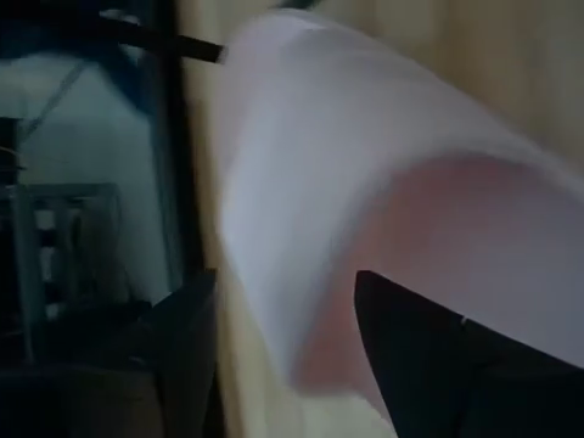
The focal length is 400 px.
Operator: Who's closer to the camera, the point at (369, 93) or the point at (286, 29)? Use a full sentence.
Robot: The point at (369, 93) and the point at (286, 29) differ in depth, and the closer of them is the point at (369, 93).
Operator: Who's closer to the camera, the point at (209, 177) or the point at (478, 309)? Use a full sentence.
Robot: The point at (209, 177) and the point at (478, 309) differ in depth, and the closer of them is the point at (478, 309).
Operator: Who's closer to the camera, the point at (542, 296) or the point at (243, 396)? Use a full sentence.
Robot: The point at (542, 296) and the point at (243, 396) differ in depth, and the closer of them is the point at (542, 296).
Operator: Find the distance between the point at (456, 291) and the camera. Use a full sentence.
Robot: The point at (456, 291) lies at roughly 13.0 centimetres from the camera.
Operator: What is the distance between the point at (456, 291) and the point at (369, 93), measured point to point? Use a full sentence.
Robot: Going straight from the point at (456, 291) to the point at (369, 93) covers 6.8 centimetres.
